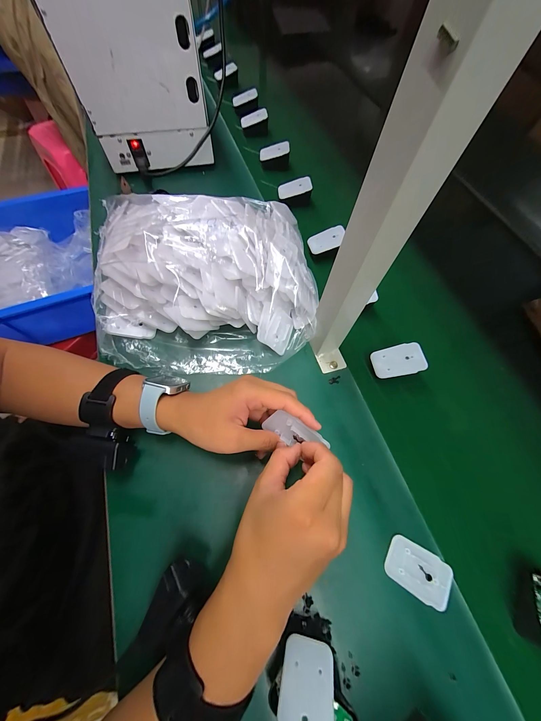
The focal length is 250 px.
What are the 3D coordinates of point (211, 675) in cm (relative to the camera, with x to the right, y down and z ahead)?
(-4.0, 21.6, 17.3)

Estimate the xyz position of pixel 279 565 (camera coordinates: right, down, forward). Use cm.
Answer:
(0.6, 14.2, 17.5)

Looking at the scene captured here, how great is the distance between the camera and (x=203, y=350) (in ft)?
1.230

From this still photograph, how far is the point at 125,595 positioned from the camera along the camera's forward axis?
26.0 cm

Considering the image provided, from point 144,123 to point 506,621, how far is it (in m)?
0.935

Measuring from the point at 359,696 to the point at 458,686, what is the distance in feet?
0.312

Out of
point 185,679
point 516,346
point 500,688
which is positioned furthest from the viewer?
point 516,346

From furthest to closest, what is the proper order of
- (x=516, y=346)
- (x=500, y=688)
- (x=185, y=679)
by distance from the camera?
(x=516, y=346) → (x=500, y=688) → (x=185, y=679)

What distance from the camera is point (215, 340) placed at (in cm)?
38.6

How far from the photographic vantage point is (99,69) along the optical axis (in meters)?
0.424

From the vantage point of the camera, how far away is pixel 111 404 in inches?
10.91

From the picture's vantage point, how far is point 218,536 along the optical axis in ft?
0.920

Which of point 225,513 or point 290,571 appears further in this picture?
point 225,513

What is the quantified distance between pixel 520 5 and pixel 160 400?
338mm

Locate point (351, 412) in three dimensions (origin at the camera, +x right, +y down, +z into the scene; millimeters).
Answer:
(109, 71, 343)

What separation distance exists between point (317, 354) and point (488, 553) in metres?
0.320

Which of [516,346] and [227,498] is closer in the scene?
[227,498]

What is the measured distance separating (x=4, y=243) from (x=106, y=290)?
1.814 feet

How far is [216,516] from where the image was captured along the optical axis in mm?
288

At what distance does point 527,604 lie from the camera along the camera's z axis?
264 millimetres

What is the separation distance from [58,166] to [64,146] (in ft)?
0.423

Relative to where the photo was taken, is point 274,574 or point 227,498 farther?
point 227,498

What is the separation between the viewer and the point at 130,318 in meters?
0.372
